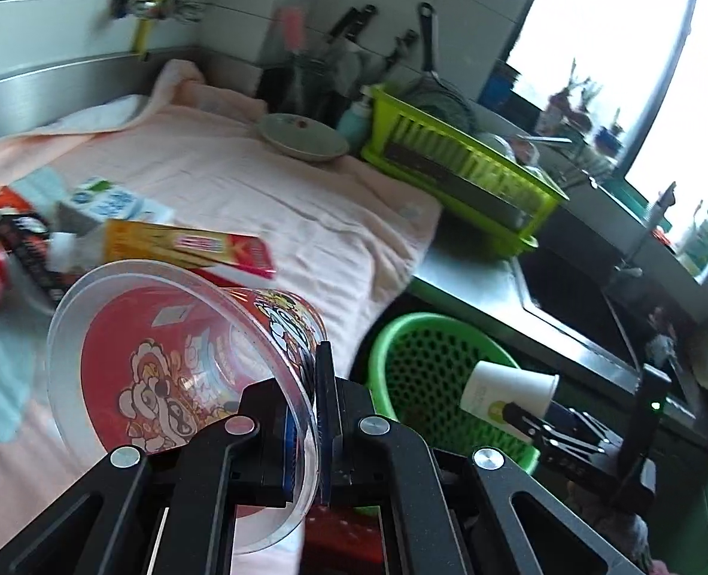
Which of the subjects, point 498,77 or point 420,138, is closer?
point 420,138

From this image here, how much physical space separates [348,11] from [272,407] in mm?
950

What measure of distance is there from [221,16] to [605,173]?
1.070 m

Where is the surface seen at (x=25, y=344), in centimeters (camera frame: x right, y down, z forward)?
(-24.4, 5.0, 19.5)

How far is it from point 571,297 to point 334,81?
0.734m

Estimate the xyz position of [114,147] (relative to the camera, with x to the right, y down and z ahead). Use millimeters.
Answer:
(-339, -198, 419)

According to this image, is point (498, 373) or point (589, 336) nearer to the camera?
point (498, 373)

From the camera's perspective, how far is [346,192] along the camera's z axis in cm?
58.3

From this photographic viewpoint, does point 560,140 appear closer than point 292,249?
No

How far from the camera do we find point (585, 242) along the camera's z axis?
0.921m

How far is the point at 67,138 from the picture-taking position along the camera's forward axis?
1.184ft

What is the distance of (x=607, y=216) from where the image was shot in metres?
0.884

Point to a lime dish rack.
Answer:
(460,166)

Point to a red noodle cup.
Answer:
(185, 352)

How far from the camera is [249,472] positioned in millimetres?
69

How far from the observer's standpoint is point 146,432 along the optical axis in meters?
0.122

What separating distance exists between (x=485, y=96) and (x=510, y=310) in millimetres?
581

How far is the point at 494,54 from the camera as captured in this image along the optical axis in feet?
2.415

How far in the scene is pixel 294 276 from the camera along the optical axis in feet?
1.280

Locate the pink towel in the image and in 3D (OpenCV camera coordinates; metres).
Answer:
(246, 183), at (-0.150, -0.146, 0.489)
